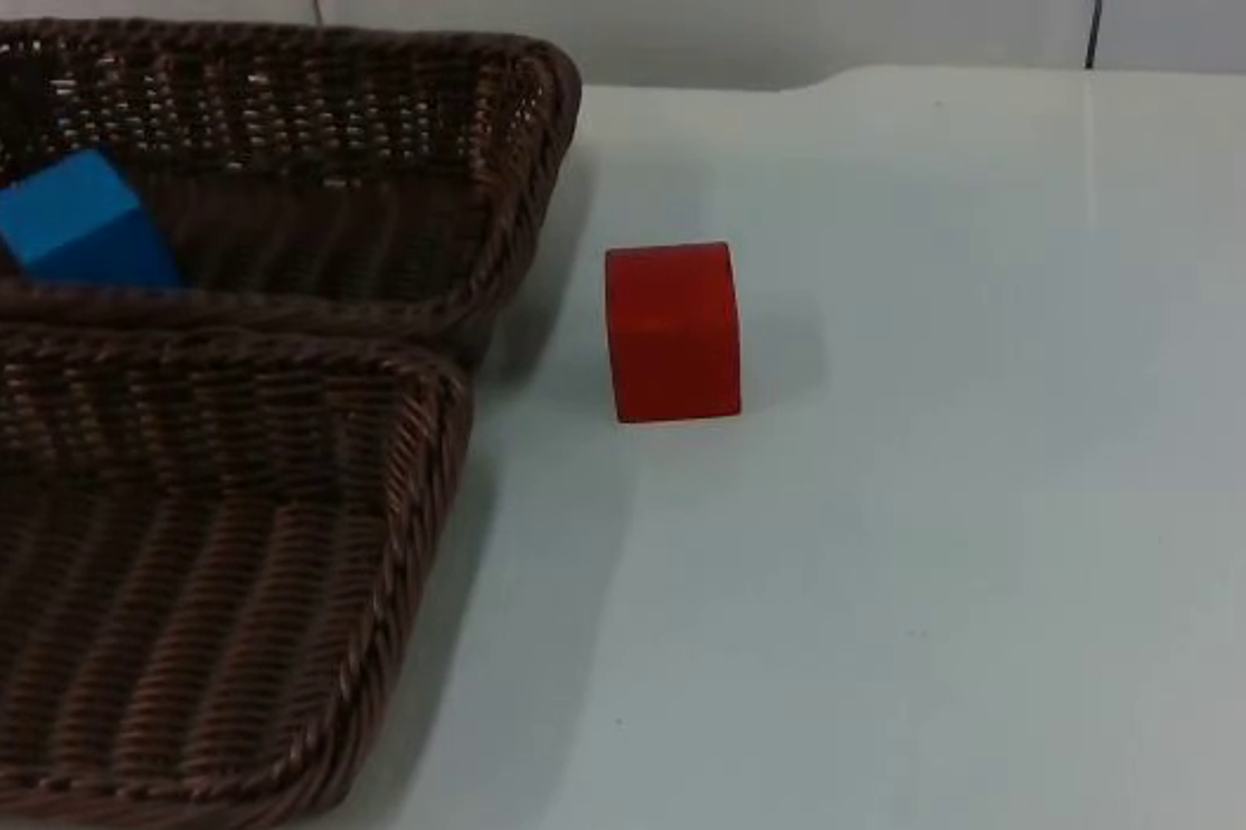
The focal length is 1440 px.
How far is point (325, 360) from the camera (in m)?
0.504
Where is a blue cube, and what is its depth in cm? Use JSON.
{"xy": [72, 223], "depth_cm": 55.6}
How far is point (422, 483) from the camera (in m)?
0.466
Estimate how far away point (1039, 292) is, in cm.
61.9
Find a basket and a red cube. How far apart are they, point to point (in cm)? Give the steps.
Basket: pixel (213, 507), depth ≈ 53.3 cm
Red cube: pixel (672, 301), depth ≈ 54.4 cm
Difference in the image plane ≈ 18.5 cm
Depth difference = 54.4 - 53.3 = 1.1 cm
Total distance = sqrt(difference in the image plane^2 + depth difference^2) = sqrt(18.5^2 + 1.1^2) = 18.5 cm
